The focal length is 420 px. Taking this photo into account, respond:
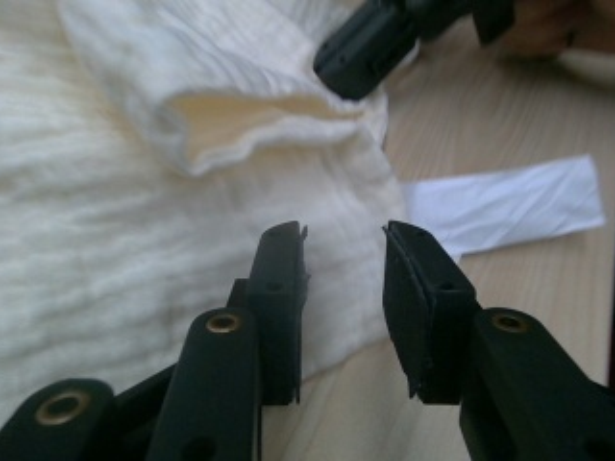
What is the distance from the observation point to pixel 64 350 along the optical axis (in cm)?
10.4

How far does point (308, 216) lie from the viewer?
11.8 cm

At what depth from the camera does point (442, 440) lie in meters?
0.120

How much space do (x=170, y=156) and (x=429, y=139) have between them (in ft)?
0.431

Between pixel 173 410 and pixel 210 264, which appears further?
pixel 210 264

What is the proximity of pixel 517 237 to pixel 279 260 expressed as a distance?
128 mm

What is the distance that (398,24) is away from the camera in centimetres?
16.4

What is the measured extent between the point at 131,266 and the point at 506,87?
0.225 m

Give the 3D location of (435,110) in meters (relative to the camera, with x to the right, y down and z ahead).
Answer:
(0.064, -0.060, 0.208)

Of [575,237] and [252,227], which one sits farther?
[575,237]

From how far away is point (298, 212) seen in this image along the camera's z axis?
11.7cm

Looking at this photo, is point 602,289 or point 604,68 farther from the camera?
point 604,68

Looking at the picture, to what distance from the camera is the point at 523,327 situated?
6.7 centimetres

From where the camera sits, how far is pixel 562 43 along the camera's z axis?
0.221 metres

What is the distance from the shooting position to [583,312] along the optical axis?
159 mm

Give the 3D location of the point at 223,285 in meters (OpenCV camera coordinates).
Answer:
(-0.020, 0.013, 0.100)

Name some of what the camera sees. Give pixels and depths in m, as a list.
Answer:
- cloth (41, 193): 0.108 m

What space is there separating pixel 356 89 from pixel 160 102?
95 millimetres
